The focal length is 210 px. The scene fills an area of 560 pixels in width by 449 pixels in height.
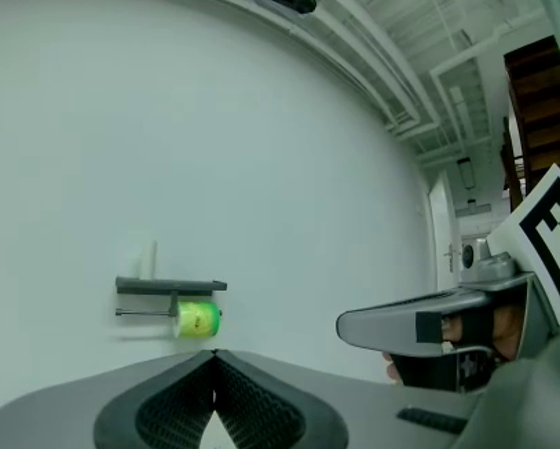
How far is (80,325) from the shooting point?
32.0 cm

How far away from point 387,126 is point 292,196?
6.647ft

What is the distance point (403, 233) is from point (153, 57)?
7.048 feet

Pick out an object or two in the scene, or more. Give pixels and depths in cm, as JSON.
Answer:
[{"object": "green roll", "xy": [197, 320], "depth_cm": 43.7}]

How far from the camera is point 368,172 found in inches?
60.41

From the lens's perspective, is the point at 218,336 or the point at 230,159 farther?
the point at 230,159

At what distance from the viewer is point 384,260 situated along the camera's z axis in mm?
1465

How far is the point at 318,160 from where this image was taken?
1.12 m

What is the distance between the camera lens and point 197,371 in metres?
0.07

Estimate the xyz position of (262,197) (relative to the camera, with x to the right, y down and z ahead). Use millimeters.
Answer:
(-66, -103, 800)

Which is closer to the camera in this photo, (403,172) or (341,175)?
(341,175)

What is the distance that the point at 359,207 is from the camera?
4.344ft

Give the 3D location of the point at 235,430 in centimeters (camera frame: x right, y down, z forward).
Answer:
(-1.4, 9.8, 7.2)

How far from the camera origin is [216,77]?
786 mm

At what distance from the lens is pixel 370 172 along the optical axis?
5.157 ft

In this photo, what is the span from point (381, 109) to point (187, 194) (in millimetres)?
2417

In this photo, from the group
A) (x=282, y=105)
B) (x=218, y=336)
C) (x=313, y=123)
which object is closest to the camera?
(x=218, y=336)

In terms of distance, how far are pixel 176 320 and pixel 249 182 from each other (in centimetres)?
54.1
